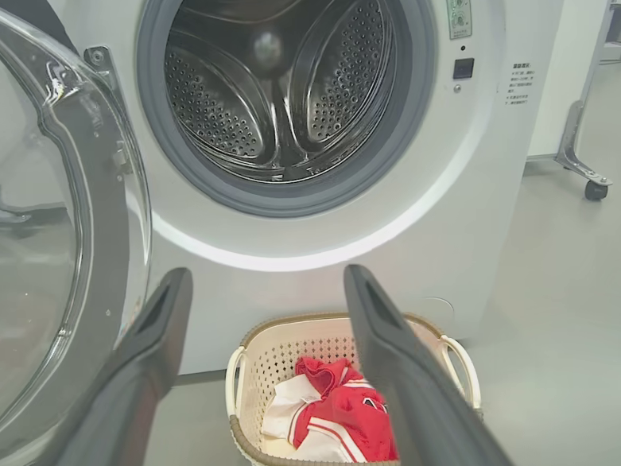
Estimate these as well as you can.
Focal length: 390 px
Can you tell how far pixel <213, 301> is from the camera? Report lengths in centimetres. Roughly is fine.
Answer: 56cm
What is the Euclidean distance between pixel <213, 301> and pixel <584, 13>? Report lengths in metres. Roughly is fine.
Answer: 1.17m
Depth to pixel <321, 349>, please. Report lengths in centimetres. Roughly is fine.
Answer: 62cm
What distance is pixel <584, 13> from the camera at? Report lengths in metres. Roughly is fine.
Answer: 1.04m
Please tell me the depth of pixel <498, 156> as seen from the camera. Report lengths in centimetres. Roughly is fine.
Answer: 51cm
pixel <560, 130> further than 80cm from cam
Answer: yes
